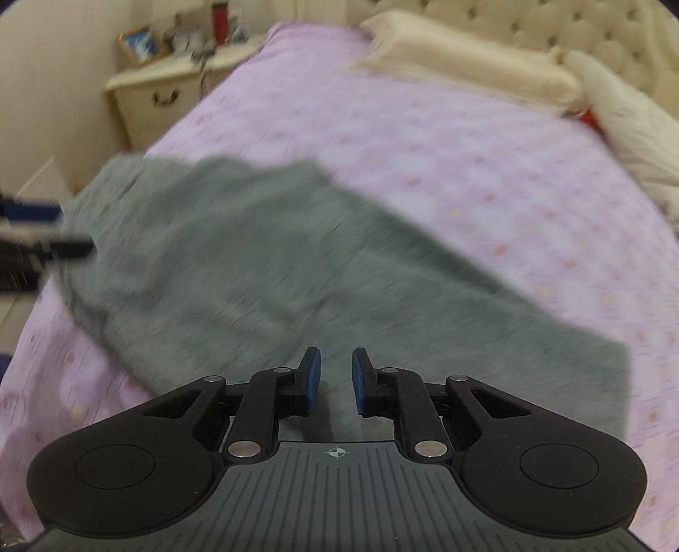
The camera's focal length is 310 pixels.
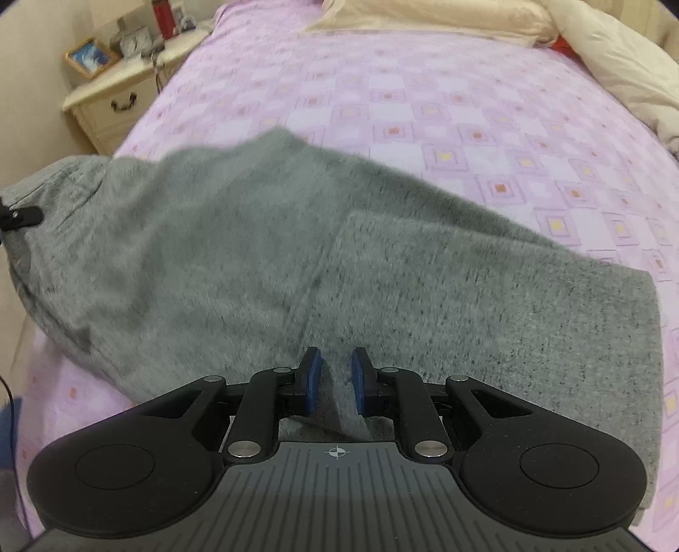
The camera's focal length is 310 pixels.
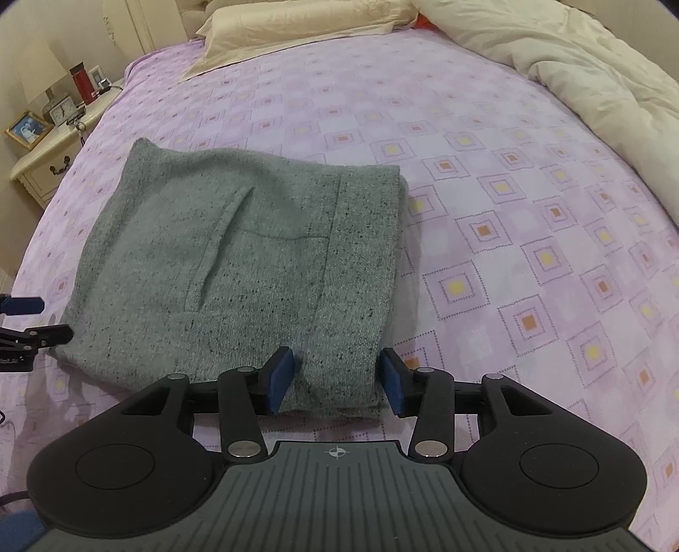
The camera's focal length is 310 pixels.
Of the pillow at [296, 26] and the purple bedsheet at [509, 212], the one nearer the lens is the purple bedsheet.
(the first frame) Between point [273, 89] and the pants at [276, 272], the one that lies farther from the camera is point [273, 89].
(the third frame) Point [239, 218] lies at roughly 21.0 centimeters from the camera.
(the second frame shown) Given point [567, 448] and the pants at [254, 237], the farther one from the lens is the pants at [254, 237].
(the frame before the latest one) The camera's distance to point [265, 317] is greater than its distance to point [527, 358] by 3.2 centimeters.
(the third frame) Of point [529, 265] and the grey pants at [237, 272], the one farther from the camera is point [529, 265].
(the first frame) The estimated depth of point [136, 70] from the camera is 75.6 centimeters.
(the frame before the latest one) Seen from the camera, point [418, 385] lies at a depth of 8.7 centimeters.
